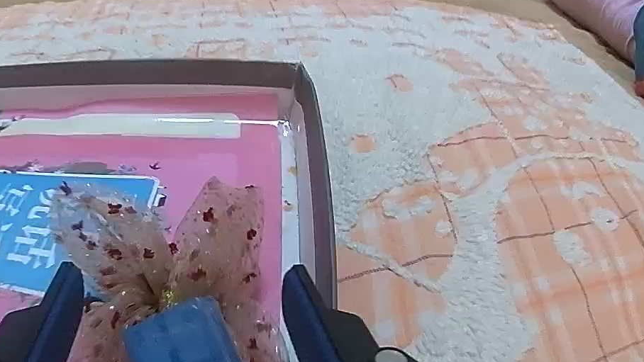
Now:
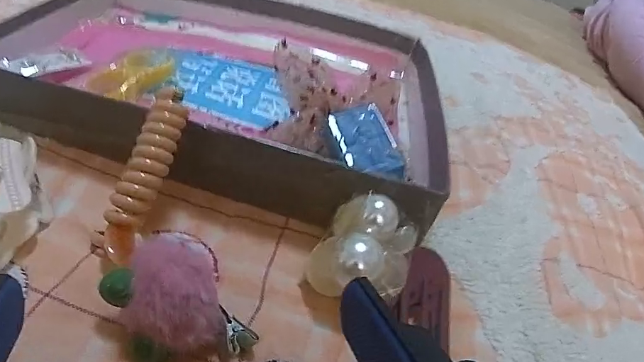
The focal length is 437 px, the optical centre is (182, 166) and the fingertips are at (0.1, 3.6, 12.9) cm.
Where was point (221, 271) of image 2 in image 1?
out of view
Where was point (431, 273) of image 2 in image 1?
out of view
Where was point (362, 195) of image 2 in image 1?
out of view
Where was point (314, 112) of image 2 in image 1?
[122, 298]
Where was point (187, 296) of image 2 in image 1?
out of view
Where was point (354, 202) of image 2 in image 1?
out of view
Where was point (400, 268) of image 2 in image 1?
out of view
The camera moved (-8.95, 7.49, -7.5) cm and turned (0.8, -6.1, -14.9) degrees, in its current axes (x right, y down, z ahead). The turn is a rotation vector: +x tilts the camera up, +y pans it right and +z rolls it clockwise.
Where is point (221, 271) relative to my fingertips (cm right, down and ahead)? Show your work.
Same point in image 1: out of view, so can't triangulate
Estimated depth: about 17.9 cm
Right of the camera = (x - centre x) * depth / focal length = (221 - 182) * 17.9 / 437 = 1.6 cm
Down from the camera = (y - centre y) * depth / focal length = (271 - 166) * 17.9 / 437 = 4.3 cm
Offset = (right, down, depth) - fingertips = (1.6, 4.3, 17.9) - (0.1, 3.6, 12.9) = (1.5, 0.7, 5.0) cm
Between the fingers? no
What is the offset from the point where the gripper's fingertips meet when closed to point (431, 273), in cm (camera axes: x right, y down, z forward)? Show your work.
Same point in image 1: out of view, so can't triangulate
Estimated depth: about 16.1 cm
Right of the camera: about 10.7 cm
Down from the camera: about 4.6 cm
Offset = (right, down, depth) - fingertips = (10.7, 4.6, 16.1) - (0.1, 3.6, 12.9) = (10.6, 1.0, 3.2) cm
Between the fingers? no
